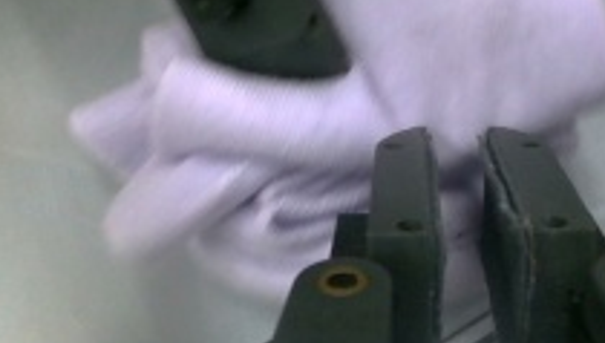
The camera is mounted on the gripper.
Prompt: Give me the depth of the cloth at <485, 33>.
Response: Roughly 8.8cm.

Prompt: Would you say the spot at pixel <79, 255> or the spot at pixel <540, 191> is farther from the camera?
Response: The spot at pixel <79, 255>.

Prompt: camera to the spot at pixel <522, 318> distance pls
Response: Roughly 6.5cm.

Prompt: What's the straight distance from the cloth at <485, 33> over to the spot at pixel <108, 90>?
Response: Roughly 9.8cm.

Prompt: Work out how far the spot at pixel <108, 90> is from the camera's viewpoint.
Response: Roughly 15.5cm.

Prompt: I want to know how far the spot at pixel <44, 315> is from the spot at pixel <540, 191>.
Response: Roughly 10.5cm.

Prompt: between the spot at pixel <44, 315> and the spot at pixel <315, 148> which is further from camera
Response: The spot at pixel <44, 315>.

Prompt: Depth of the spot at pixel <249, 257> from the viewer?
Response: Roughly 10.1cm.

